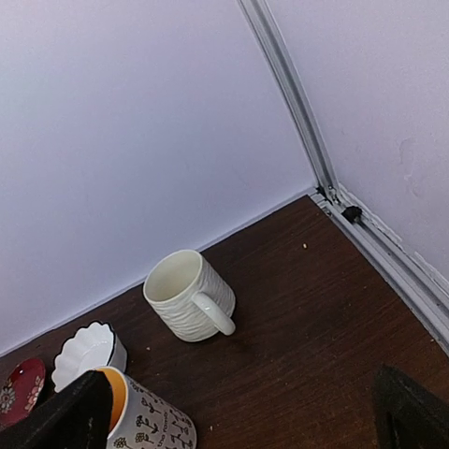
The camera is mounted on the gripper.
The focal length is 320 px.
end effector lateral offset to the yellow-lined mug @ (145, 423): left by 8.1 centimeters
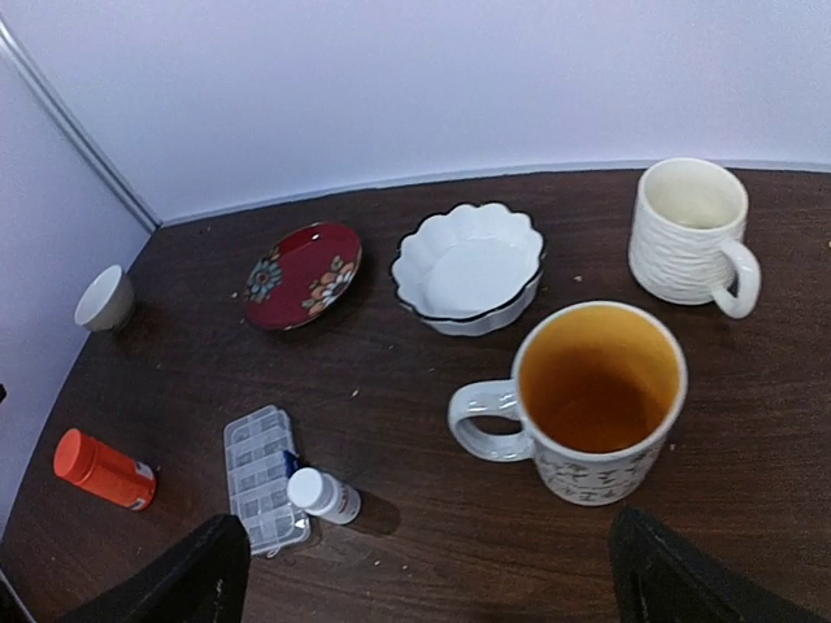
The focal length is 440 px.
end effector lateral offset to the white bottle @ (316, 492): left by 7.4 centimeters
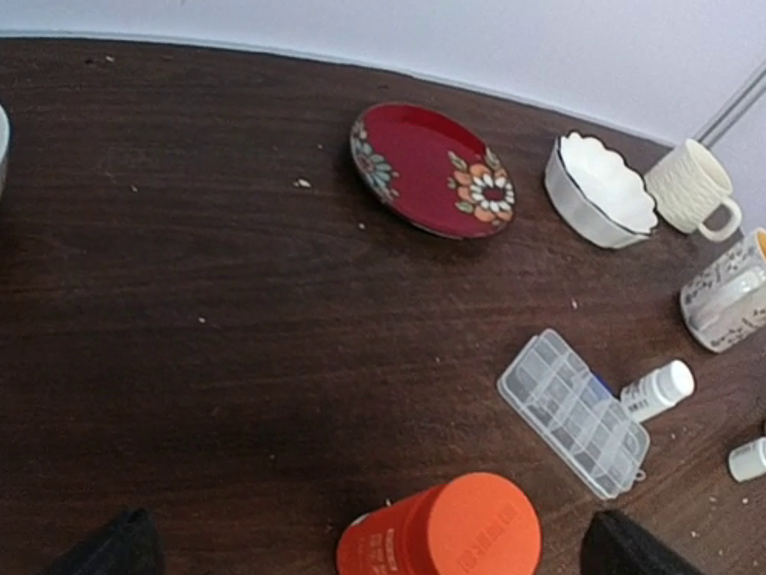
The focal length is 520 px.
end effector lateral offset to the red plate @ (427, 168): right by 4.6 centimeters
